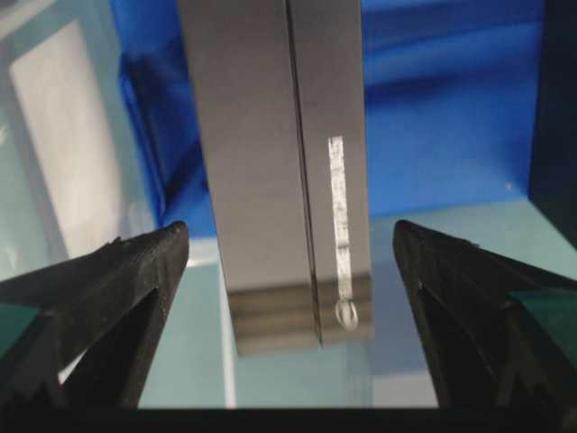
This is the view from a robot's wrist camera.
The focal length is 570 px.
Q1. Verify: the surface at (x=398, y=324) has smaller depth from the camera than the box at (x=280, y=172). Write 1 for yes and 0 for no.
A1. 0

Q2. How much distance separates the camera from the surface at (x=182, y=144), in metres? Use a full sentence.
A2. Measured from the camera, the surface at (x=182, y=144) is 0.275 metres away.

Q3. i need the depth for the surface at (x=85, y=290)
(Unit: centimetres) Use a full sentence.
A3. In camera coordinates, the surface at (x=85, y=290) has a depth of 10.6 centimetres.

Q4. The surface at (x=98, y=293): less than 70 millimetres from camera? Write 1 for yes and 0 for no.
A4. 0

